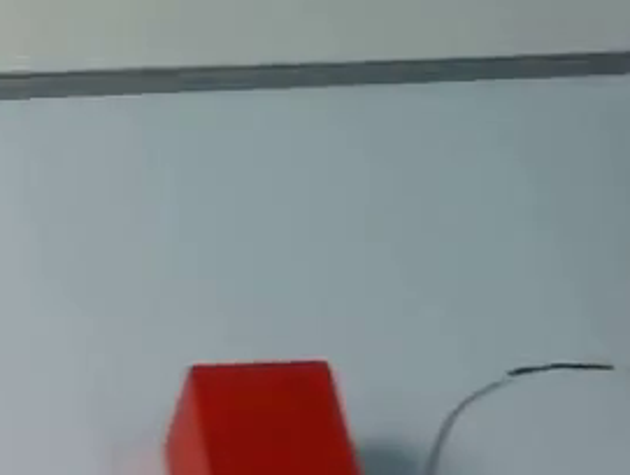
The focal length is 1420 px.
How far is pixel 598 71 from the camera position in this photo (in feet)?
2.350

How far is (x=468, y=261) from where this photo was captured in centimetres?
59.5

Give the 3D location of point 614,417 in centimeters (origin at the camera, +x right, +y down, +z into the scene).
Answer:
(11.4, 6.9, 55.5)

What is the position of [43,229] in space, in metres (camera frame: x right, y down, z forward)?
(-0.106, -0.003, 0.551)

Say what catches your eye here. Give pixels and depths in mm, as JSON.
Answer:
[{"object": "red cube", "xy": [263, 462], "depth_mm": 437}]

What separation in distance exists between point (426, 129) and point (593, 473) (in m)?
0.186

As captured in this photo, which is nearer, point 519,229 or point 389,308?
point 389,308

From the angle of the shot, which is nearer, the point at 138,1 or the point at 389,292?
the point at 389,292

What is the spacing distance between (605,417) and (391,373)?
84 mm

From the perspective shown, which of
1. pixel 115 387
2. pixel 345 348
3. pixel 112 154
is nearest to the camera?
pixel 115 387

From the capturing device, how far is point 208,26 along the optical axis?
674mm

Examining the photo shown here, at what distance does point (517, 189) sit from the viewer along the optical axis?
25.01 inches

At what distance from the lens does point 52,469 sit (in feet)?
1.572

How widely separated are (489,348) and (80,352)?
0.161m

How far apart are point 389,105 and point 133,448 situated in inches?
9.13

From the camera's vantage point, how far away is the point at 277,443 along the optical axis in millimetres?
443

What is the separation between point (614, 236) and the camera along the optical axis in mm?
630

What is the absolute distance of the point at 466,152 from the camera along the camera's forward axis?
64.5 centimetres
